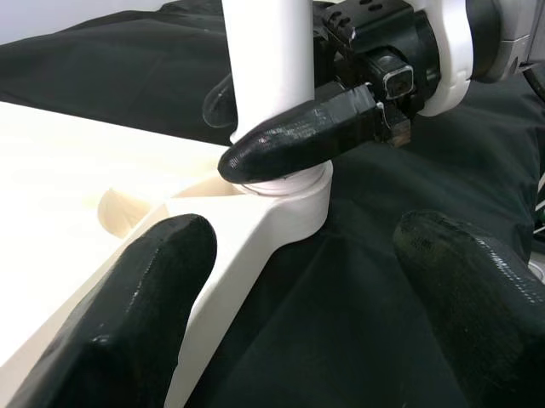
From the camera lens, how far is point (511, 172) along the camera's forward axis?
0.273 m

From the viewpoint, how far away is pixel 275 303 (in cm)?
19.6

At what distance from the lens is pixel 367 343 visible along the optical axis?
0.575ft

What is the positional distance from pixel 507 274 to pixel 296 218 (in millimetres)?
140

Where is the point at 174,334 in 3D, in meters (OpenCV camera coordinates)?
(-0.021, 0.027, 0.071)

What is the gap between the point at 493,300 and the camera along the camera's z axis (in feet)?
0.203

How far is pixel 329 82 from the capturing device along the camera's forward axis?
168 mm

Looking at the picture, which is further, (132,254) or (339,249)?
(339,249)

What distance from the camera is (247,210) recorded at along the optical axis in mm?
183

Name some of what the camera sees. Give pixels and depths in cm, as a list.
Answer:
- corner socket (289,205): 19.1 cm

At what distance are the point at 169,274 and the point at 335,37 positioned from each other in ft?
0.414

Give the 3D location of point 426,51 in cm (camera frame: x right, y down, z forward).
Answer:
(6.0, -6.0, 13.6)

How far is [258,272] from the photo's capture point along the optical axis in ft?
0.623

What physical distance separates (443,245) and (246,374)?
0.409 ft

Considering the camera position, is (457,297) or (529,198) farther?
(529,198)

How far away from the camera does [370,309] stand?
0.189m

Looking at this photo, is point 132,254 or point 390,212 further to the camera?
point 390,212
